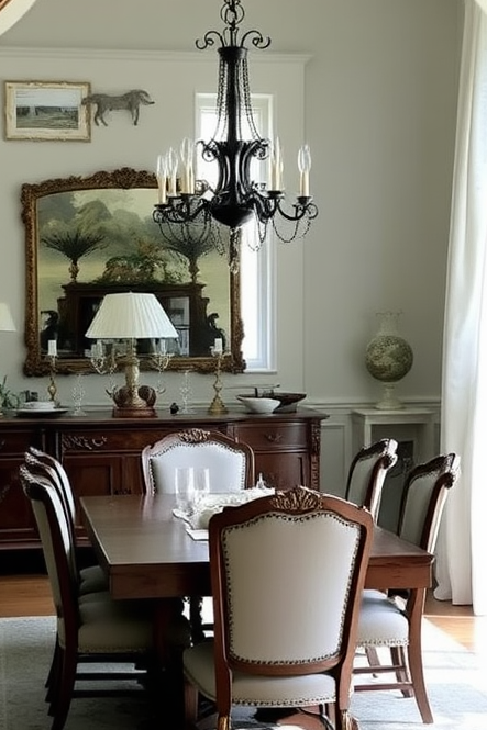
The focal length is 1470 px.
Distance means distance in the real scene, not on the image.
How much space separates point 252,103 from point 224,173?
63.5 inches

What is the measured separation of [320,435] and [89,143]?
162cm

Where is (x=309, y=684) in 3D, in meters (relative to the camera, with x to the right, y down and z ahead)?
(0.15, 0.72, 3.29)

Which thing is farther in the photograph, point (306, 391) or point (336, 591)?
point (306, 391)

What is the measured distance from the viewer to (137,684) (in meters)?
3.46

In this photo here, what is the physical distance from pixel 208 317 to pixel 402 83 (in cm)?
130

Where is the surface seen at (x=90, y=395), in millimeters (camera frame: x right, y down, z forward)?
(-661, 134, 6324)

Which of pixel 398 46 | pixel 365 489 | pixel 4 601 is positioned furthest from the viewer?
pixel 398 46

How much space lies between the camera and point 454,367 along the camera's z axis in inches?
185

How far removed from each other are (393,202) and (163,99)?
1.09 m

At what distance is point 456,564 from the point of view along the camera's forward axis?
12.4ft

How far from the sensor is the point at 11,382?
623 cm

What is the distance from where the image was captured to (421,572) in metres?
3.59

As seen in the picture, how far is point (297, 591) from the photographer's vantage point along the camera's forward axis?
3.22 m

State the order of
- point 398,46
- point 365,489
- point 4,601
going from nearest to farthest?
1. point 4,601
2. point 365,489
3. point 398,46

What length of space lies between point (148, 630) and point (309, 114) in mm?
3389

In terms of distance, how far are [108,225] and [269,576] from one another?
347 cm

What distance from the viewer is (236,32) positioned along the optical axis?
639cm

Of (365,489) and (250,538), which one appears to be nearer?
(250,538)

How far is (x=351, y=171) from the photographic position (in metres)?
6.35

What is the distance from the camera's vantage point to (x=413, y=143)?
6246 millimetres

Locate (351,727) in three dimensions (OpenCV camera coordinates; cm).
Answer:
(25, 85, 342)
